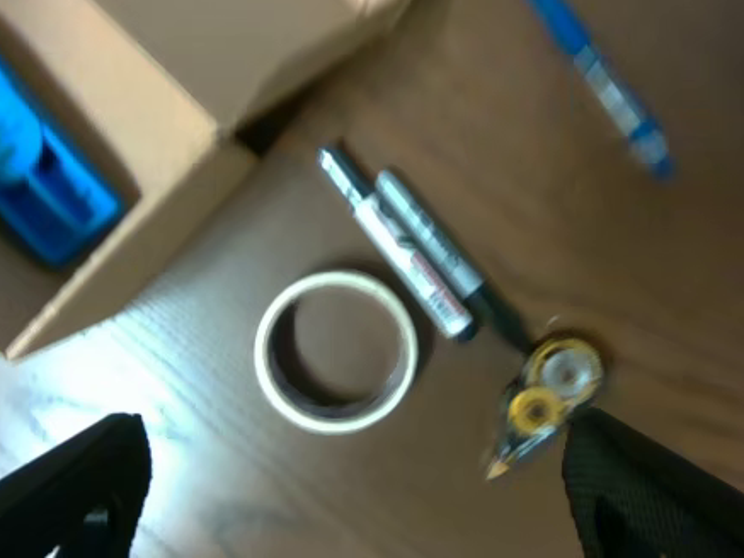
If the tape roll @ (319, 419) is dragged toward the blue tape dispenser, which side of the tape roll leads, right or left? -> left
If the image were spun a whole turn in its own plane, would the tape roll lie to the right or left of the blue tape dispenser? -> right
